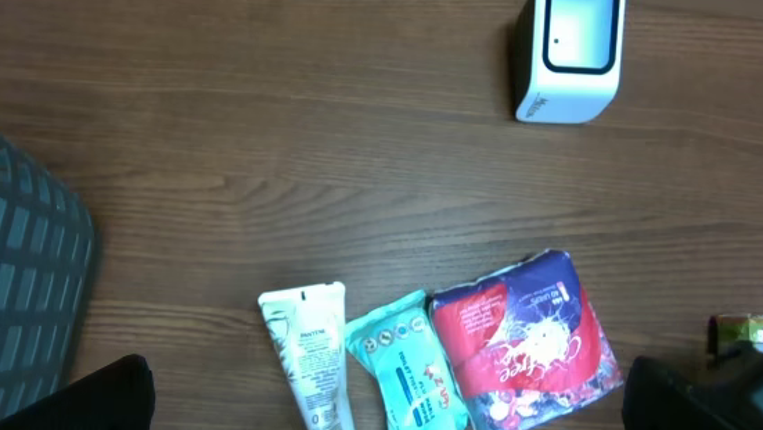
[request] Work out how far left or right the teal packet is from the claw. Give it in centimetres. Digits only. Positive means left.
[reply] -1.0
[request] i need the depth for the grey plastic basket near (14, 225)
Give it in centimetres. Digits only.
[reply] 26.3
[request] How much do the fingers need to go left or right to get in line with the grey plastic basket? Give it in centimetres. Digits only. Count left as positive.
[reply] 21.8
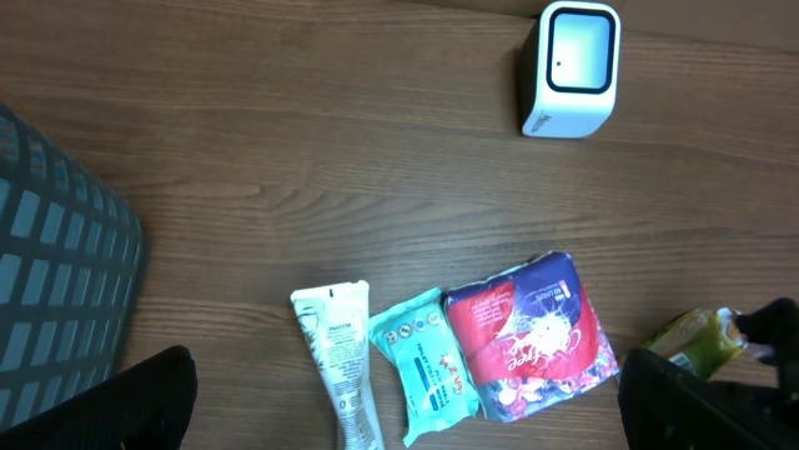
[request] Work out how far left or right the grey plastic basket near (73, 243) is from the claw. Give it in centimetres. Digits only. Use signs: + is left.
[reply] 22.8
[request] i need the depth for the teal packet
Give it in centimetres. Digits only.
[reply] 38.5
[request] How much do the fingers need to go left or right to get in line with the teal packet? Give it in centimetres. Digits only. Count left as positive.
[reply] -1.1
